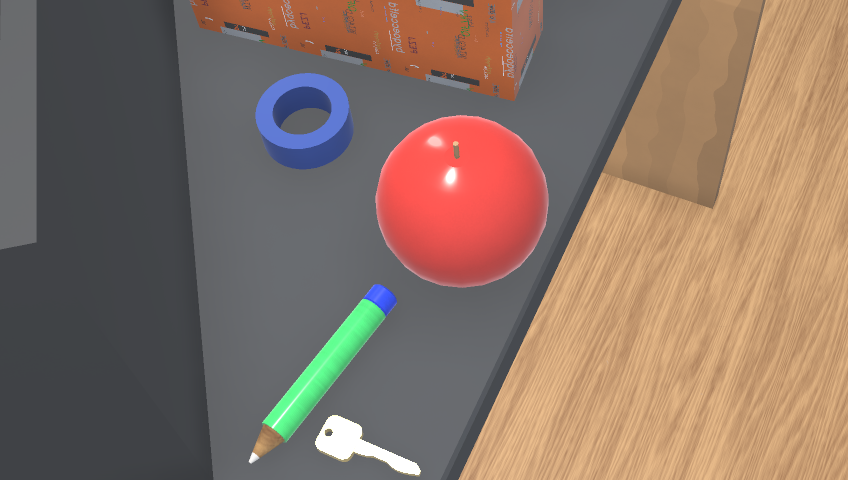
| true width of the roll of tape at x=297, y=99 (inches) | 2 |
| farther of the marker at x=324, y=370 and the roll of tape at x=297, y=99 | roll of tape |
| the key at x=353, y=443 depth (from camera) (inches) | 21 |
